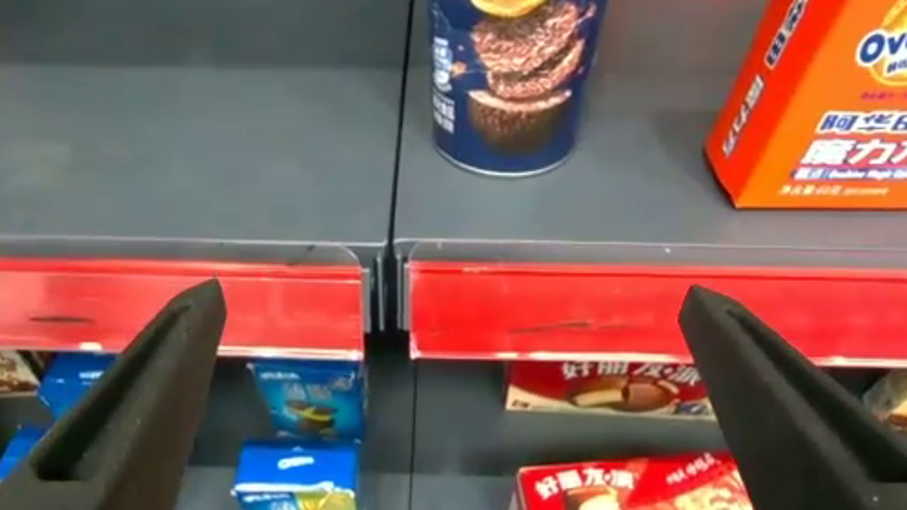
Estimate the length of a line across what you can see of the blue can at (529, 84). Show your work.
Real span ≈ 6.4 cm
Edges: (432, 84), (587, 84)
Apparent span = 587 − 432 = 155 px
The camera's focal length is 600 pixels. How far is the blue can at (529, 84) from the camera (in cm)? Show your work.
Distance from the camera = focal length × real span / apparent span = 600 × 6.4 / 155 = 24.8 cm
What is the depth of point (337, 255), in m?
0.24
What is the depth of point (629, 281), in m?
0.24
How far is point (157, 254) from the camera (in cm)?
24.7
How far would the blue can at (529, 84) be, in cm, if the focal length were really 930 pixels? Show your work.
Distance from the camera = focal length × real span / apparent span = 930 × 6.4 / 155 = 38.4 cm
